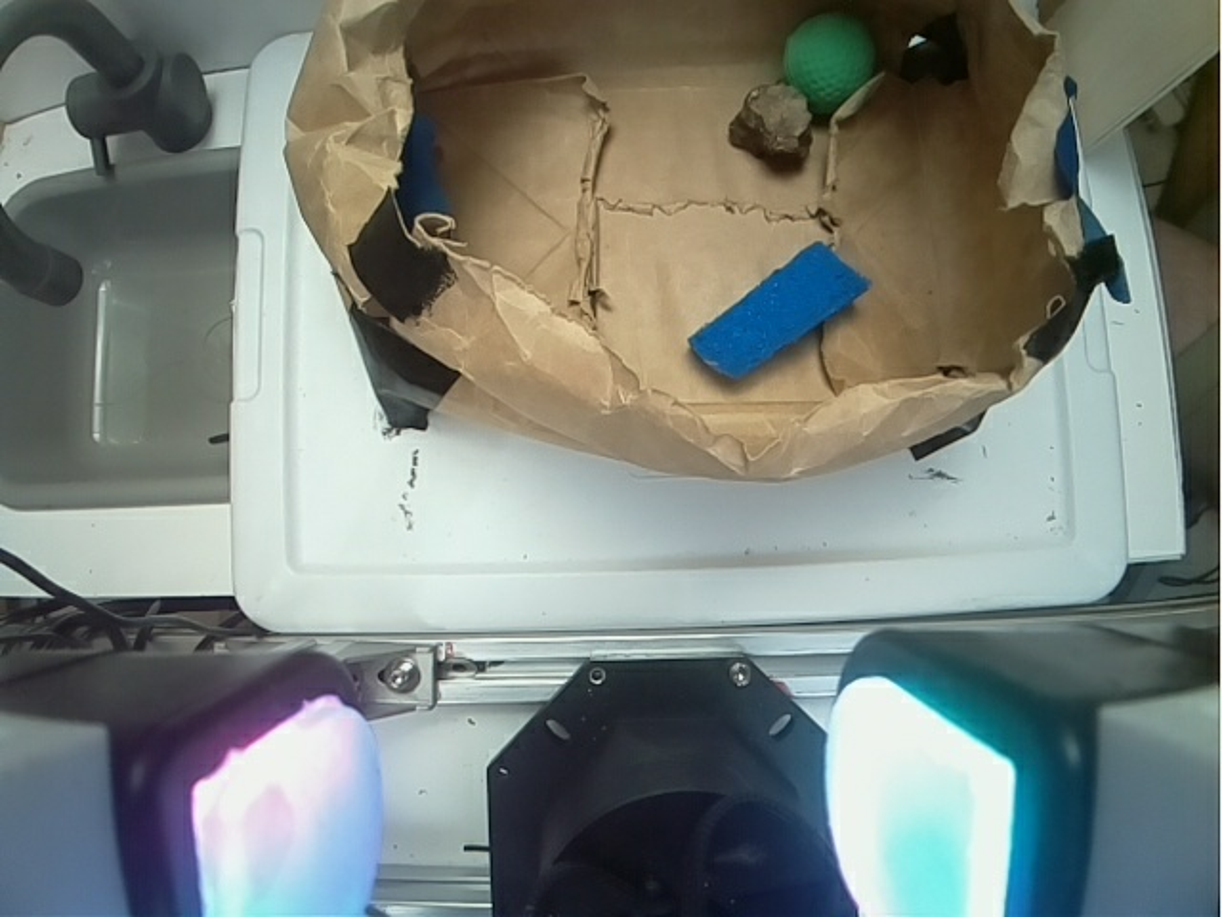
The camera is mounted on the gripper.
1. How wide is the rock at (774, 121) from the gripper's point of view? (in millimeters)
roughly 32 millimeters
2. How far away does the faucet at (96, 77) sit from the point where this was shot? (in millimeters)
roughly 274 millimeters
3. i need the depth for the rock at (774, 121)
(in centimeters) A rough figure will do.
roughly 27 centimeters
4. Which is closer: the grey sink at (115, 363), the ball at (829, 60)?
the ball
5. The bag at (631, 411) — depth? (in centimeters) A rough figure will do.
roughly 16 centimeters
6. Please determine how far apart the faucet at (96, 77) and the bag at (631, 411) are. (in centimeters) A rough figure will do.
roughly 32 centimeters
